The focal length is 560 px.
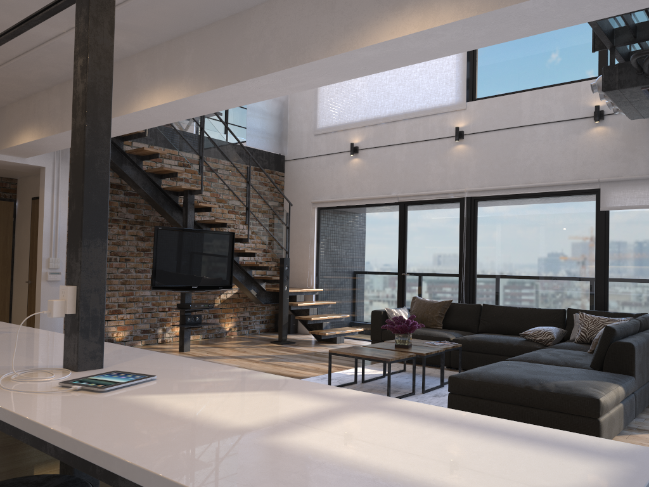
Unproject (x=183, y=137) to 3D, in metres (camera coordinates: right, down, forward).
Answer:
(-1.68, -1.37, 6.69)

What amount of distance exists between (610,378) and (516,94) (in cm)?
424

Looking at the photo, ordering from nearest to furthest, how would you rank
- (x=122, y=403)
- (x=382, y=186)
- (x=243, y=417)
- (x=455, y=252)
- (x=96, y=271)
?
(x=243, y=417), (x=122, y=403), (x=96, y=271), (x=455, y=252), (x=382, y=186)

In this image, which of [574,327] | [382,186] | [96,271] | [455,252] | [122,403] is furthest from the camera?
[382,186]

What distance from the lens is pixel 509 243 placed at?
7.07 m

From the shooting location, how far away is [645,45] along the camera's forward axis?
4.39 meters

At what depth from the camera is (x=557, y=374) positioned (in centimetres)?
389

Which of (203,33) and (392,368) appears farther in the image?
(392,368)

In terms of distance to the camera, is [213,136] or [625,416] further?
[213,136]

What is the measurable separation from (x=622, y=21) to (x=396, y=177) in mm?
4163

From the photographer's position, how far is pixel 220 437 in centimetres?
124

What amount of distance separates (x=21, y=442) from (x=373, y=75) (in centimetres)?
742

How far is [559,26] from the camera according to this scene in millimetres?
2591

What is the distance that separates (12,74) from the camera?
15.7 feet

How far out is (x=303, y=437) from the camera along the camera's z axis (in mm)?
1254

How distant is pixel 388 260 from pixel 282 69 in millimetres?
5208

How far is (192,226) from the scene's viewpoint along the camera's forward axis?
7021 mm

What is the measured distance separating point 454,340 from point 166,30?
4.17 meters

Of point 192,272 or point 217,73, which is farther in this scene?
point 192,272

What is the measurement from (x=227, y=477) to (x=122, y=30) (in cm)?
361

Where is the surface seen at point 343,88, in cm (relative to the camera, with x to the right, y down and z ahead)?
(29, -254, 873)

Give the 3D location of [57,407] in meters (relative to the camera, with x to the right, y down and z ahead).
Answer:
(-0.69, 0.40, 1.46)

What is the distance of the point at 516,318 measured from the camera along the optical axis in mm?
6369
